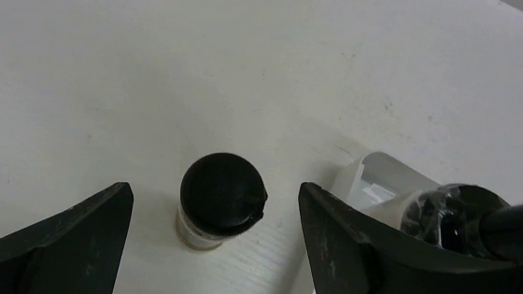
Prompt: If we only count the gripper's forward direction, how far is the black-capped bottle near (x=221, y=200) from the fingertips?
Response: 0.008 m

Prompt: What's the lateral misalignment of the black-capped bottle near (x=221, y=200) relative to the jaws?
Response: right: 0.003 m

